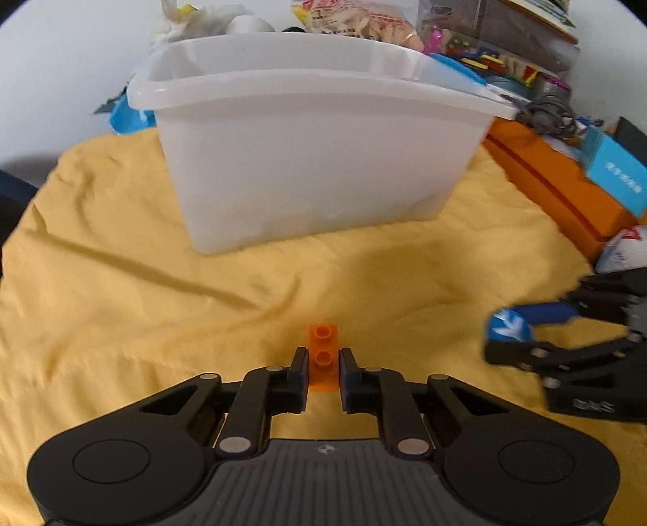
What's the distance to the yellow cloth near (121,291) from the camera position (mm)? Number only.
174
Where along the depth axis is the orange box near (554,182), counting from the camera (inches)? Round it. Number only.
12
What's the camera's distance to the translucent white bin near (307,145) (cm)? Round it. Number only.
17
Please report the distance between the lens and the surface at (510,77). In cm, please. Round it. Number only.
39
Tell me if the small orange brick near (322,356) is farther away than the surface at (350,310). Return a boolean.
False
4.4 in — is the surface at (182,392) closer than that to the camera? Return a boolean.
True
